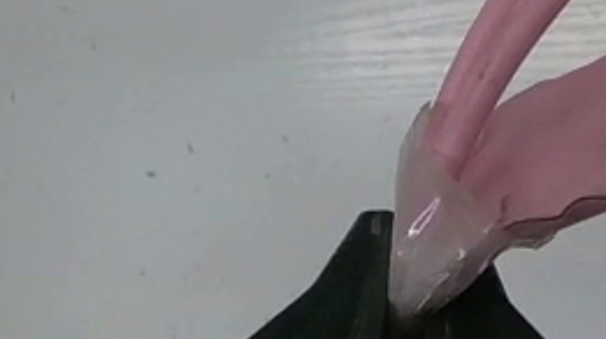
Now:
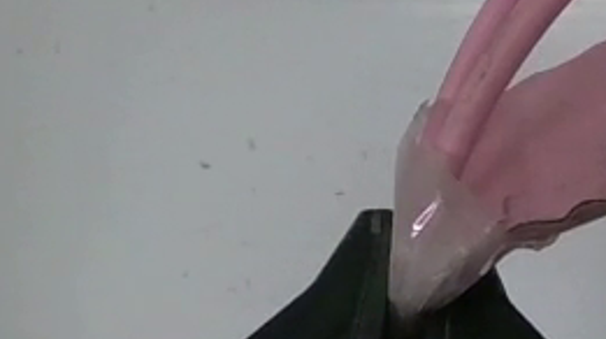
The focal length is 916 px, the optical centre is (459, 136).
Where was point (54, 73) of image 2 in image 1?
[11, 118]
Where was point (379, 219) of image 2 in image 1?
on the gripper
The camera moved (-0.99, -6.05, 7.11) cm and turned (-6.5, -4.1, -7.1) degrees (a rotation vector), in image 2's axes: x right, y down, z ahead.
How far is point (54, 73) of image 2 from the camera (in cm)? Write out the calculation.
In image 1: (11, 118)
Lens distortion: small
With the camera's turn undone = (11, 118) rotated by (6.5, 4.1, 7.1) degrees = (97, -35)
Disparity in y = -35 - 73 = -108 px
Pixels from centre = -35 - 136 = -171 px
Depth = (focal length * move down - pixels from centre * move ahead) / disparity = (916 * (-6.05) - (-171) * 7.11) / (-108) = (-5541.8 - (-1215.81)) / (-108) = -4325.99 / (-108) = 40.1 cm
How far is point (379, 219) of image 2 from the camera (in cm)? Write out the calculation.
In image 1: it moves with the camera, so can't triangulate
Depth ~ 14.3 cm
